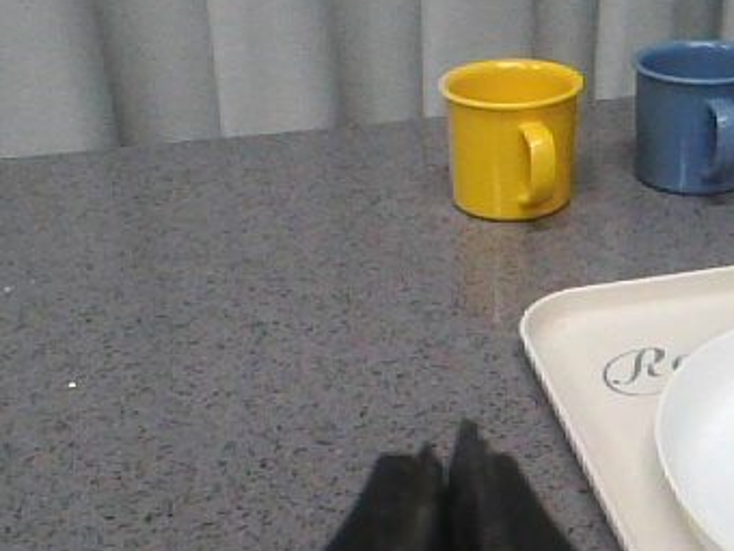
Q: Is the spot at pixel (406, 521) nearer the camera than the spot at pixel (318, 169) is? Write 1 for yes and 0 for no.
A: 1
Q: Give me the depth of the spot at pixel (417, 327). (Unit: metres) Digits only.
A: 0.482
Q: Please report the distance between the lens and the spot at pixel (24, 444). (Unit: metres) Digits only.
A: 0.425
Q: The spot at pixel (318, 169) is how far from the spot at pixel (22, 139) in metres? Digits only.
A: 0.198
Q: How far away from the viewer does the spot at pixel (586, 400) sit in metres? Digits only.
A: 0.416
